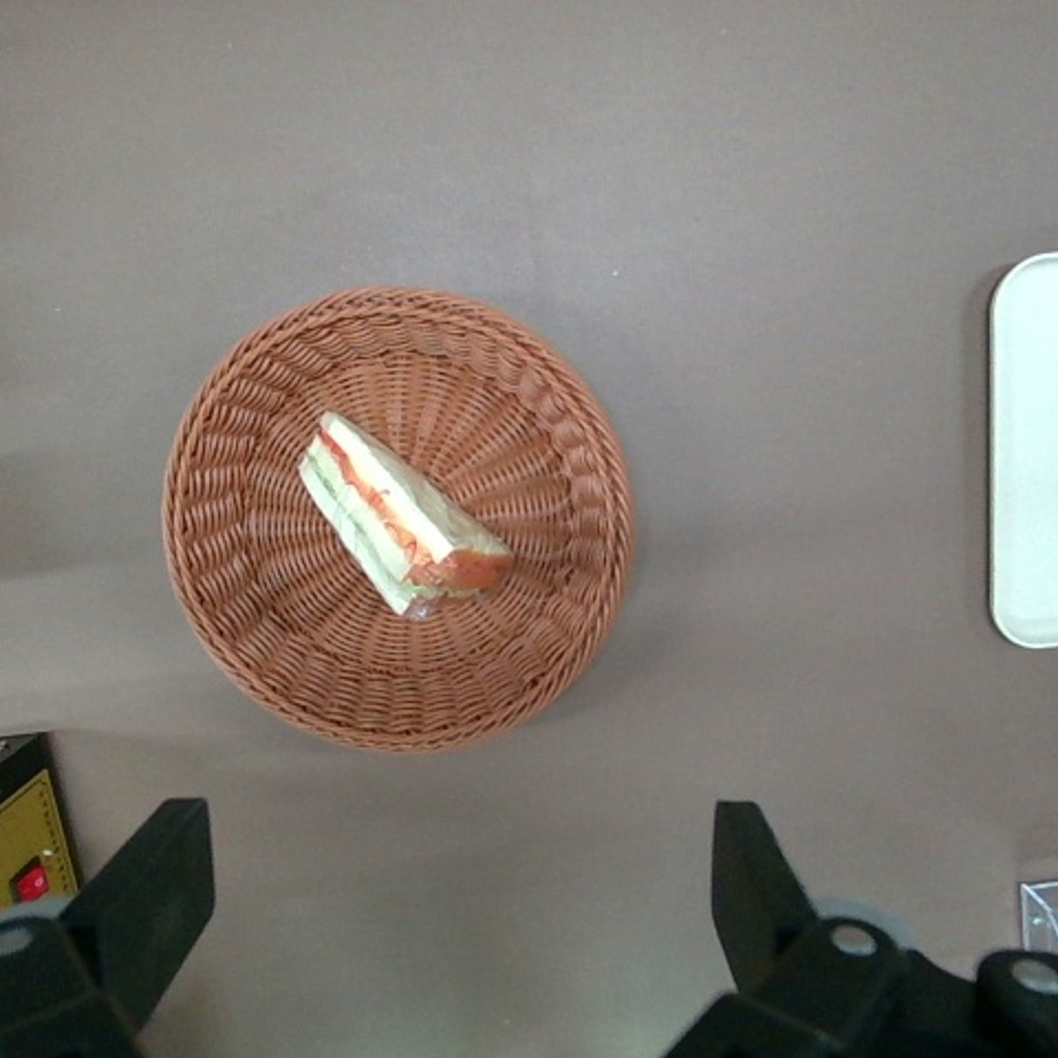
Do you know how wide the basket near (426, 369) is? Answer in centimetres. 28.9
